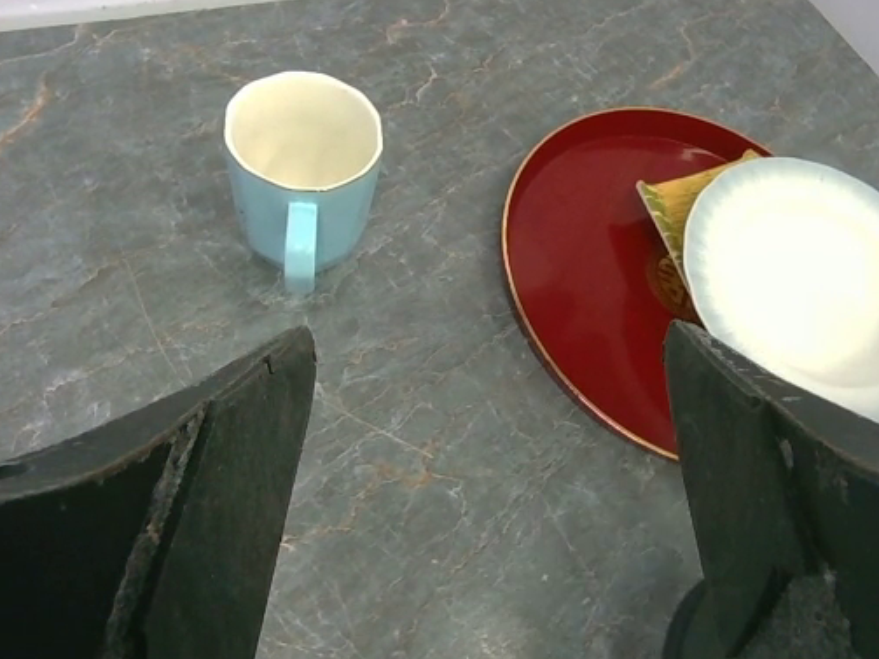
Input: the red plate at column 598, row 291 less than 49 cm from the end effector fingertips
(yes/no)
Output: yes
